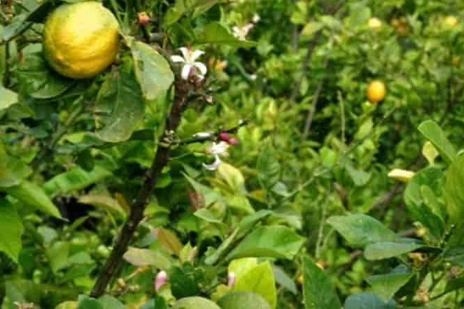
1. narrower than 2.7 centimetres, the ripe lemon at 80,39?
nope
2. narrower than 2.5 centimetres, the stem at 144,191?
yep
3. Give the depth of the ripe lemon at 80,39 relative to the camera.
roughly 111.4 centimetres
